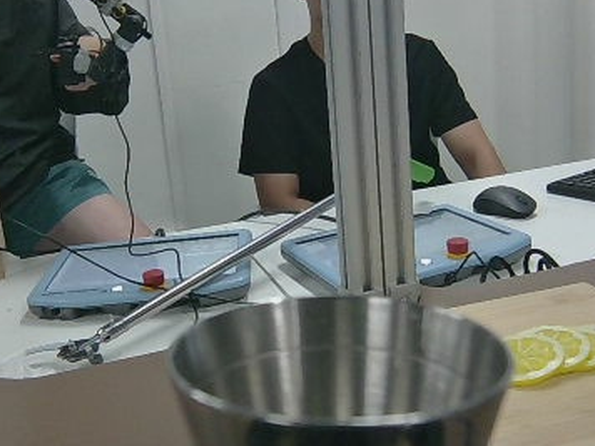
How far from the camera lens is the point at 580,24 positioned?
2592 millimetres

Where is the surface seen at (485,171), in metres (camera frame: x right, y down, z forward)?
(0.397, -0.110, 1.659)

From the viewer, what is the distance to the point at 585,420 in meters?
0.482

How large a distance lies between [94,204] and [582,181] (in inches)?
35.53

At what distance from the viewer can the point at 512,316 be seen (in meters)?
0.631

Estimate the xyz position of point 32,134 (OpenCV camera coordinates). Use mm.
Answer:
(-527, -176, 1523)

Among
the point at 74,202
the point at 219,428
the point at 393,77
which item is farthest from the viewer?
the point at 74,202

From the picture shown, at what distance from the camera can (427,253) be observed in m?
1.058

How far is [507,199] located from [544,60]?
5.139 feet

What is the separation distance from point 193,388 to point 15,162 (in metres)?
1.380

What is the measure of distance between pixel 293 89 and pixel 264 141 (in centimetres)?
12.5

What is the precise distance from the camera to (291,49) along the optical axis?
1707 millimetres

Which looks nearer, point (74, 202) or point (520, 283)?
point (520, 283)

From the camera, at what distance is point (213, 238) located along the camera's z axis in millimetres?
1196

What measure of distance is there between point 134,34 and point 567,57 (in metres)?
1.894

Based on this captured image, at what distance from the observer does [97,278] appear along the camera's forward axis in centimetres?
107.2

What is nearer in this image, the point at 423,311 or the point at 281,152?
the point at 423,311

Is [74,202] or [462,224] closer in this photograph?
[462,224]

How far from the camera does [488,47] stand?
2.887 metres

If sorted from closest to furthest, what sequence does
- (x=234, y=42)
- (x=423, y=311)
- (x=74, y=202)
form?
(x=423, y=311) < (x=74, y=202) < (x=234, y=42)

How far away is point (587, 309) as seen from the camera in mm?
632

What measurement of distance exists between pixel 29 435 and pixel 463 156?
1.301 metres

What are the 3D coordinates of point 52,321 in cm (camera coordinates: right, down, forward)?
(-32.0, 12.9, 100.9)
